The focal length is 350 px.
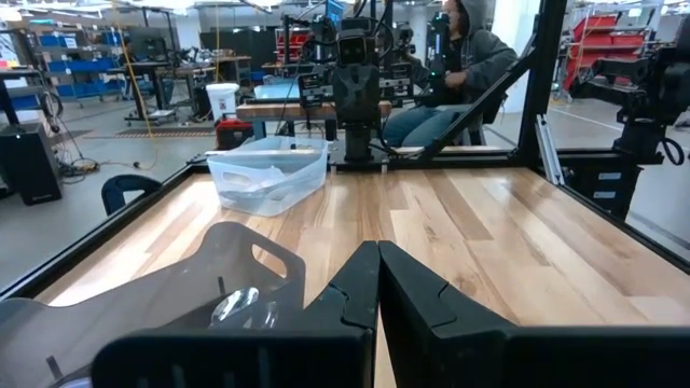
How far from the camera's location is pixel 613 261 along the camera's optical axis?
0.41 meters

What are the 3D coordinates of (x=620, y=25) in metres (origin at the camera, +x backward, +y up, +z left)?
(-5.205, 2.587, -4.122)

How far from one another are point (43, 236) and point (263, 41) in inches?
139.62

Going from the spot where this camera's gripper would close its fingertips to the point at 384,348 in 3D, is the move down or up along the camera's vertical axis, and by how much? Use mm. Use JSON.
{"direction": "down", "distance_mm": 115}

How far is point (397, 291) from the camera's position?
0.08 metres

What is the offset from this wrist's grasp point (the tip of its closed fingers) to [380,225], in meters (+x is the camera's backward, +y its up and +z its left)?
(-0.408, -0.024, -0.038)

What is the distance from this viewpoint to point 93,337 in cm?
32.7

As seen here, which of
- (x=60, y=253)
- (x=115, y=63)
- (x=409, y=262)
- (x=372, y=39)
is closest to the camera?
(x=409, y=262)

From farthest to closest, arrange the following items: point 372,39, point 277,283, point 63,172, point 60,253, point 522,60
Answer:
point 63,172
point 522,60
point 372,39
point 60,253
point 277,283

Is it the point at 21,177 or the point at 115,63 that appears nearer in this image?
the point at 21,177

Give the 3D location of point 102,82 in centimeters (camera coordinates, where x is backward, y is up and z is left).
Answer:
(-512.4, 169.7, 362.3)

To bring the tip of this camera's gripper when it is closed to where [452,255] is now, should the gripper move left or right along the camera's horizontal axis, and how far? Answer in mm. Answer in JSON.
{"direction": "right", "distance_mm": 122}

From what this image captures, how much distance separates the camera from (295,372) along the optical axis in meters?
0.04

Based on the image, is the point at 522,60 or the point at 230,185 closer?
the point at 230,185

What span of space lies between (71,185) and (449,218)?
3.82 metres

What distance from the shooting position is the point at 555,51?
0.65 metres

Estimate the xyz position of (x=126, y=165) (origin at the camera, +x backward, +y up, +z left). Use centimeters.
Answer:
(-359.8, 32.6, 229.0)

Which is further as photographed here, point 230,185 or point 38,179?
point 38,179

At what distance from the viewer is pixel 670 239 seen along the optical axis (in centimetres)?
206.2

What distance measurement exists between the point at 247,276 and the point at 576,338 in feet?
1.19

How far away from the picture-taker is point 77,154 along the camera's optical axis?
3.89 metres

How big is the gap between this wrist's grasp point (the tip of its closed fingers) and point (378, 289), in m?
0.03

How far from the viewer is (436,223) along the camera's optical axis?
51.9 cm

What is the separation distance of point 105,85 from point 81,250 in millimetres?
5970

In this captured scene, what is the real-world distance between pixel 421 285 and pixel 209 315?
12.98 inches

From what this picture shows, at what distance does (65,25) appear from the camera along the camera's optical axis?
455.7 centimetres

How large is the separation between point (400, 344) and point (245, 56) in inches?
208.26
